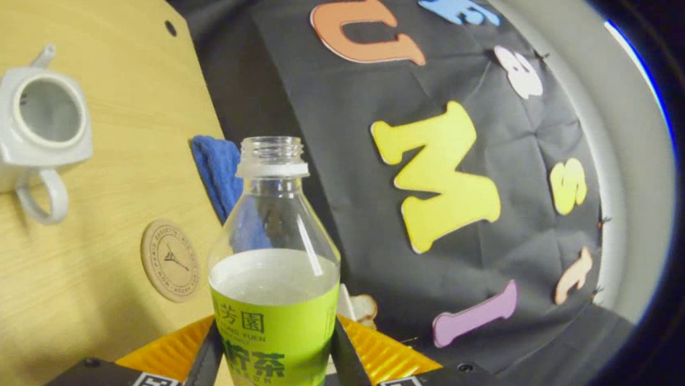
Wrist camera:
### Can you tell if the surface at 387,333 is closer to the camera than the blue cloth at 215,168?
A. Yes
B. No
B

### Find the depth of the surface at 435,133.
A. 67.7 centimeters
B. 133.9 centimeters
A

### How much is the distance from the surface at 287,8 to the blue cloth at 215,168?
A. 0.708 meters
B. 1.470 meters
A

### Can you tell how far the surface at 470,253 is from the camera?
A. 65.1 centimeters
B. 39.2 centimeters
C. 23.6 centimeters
A

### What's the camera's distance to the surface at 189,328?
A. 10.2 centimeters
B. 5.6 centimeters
A

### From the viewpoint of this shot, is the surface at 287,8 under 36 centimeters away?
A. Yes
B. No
B

